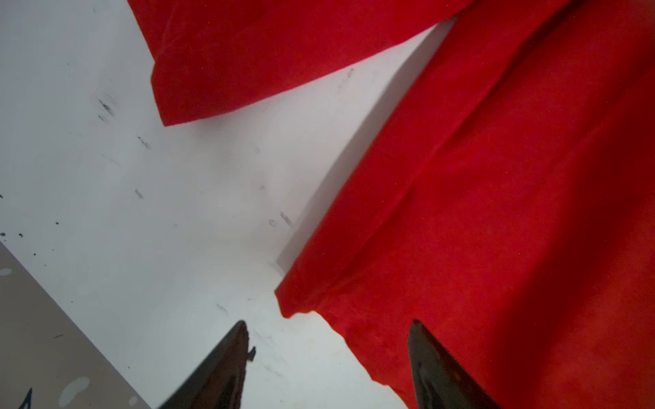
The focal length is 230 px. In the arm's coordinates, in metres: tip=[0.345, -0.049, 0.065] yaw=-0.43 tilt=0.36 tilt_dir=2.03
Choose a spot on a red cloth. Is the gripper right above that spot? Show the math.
Red cloth: at (485, 230)
Spot straight below the gripper: (344, 274)
Gap right in the picture ≈ 0.069 m
Gap up in the picture ≈ 0.032 m
Picture right, in the arm's axes = (cos(yaw), sin(yaw)) = (cos(-0.43), sin(-0.43)) = (0.909, -0.417)
Picture up, in the arm's axes = (-sin(yaw), cos(yaw)) = (0.417, 0.909)
Move = gap right × picture right + gap up × picture up = 0.069 × (0.909, -0.417) + 0.032 × (0.417, 0.909) = (0.076, 0.000) m
Target = tip + move = (0.345, -0.049) + (0.076, 0.000) = (0.421, -0.049) m
Distance to move = √(0.076² + 0.000²) = 0.076 m
Lined up (within 0.02 m)? 0.076 ≥ 0.02, so no
